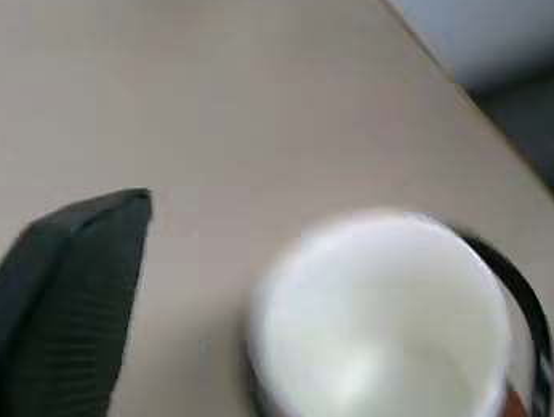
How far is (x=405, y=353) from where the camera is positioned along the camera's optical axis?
0.859 ft

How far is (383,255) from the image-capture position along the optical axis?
0.773 feet

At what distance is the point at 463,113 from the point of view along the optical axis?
369 mm

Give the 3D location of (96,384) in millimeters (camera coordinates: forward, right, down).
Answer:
(82, -23, 22)

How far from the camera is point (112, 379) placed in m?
0.089

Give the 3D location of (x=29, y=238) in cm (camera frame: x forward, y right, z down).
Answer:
(7.7, -3.0, 0.3)

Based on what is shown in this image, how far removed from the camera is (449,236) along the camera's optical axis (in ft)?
0.731

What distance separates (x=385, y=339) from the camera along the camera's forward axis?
261 millimetres

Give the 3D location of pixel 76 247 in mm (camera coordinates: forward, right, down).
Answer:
(74, -23, 4)

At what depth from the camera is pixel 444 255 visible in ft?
0.742

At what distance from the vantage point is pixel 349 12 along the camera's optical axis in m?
0.435

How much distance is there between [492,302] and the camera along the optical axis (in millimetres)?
217
